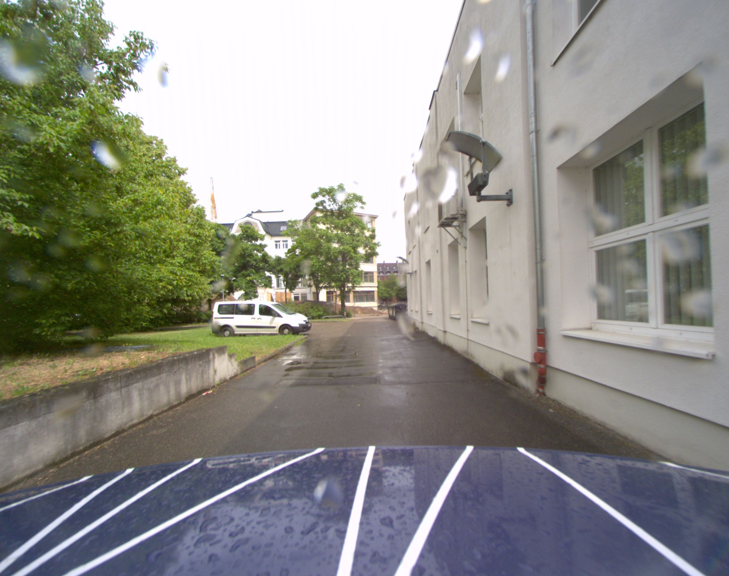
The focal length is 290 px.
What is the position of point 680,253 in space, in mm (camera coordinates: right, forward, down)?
(3280, 2934, -358)

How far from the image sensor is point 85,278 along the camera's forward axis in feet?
17.6

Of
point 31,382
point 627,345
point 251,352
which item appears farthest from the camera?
point 251,352

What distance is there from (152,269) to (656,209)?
856 centimetres

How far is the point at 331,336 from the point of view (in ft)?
50.1

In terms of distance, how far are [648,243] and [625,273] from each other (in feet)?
2.56

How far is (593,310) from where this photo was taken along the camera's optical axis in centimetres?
379

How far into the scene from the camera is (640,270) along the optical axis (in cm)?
343

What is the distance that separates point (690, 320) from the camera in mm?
2881

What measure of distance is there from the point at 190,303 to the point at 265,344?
12.1 m

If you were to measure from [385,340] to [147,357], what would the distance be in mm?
8798

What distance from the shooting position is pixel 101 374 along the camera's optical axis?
14.3 ft

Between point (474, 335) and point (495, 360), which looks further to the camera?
point (474, 335)

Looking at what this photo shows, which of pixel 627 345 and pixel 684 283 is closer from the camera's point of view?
pixel 684 283

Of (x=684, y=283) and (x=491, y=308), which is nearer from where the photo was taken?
(x=684, y=283)

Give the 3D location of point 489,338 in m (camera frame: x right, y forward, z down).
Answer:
(2.60, 5.90, 1.05)

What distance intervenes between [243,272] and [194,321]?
21.4 feet

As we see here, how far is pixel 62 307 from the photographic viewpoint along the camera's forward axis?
5316mm

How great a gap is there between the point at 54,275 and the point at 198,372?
2833 mm

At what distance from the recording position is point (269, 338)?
1334 centimetres

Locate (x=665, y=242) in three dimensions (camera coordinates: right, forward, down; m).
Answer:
(2.99, 2.82, -0.44)

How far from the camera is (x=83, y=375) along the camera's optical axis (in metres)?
4.39

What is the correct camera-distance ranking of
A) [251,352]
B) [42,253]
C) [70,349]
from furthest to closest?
1. [251,352]
2. [70,349]
3. [42,253]
